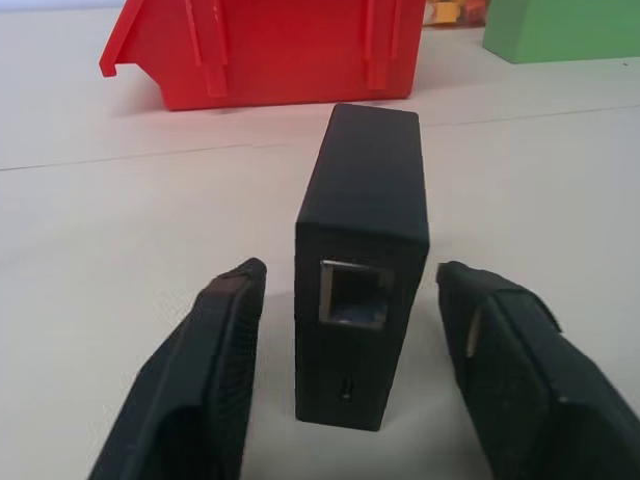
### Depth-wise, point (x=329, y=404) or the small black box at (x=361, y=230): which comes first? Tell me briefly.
The small black box at (x=361, y=230) is the nearer one.

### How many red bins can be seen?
There is one red bin.

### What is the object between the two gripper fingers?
It is a black rectangular block with a square socket-like opening on its front.

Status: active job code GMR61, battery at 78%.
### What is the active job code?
The active job code is GMR61.

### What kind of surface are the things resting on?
A white tabletop

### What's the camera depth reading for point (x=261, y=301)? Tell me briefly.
9.6 centimetres.

